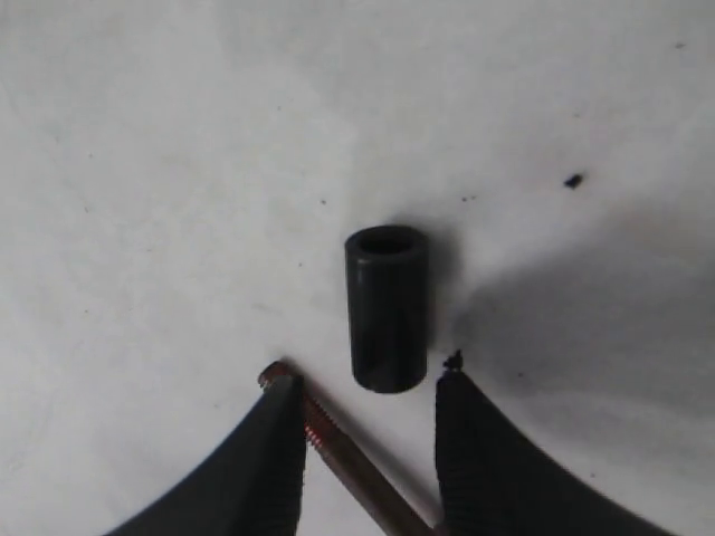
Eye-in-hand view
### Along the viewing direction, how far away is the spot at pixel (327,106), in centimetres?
12.5 centimetres, roughly.

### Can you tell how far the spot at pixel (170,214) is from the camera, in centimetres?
I'd estimate 17.3 centimetres.

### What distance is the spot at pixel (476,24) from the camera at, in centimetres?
The camera is 10.0 centimetres from the spot at pixel (476,24).

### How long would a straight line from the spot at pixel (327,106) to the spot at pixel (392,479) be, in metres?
Best guess: 0.105 metres.

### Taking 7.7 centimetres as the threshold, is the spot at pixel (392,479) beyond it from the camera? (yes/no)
yes

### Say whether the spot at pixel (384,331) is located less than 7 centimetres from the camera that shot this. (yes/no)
no

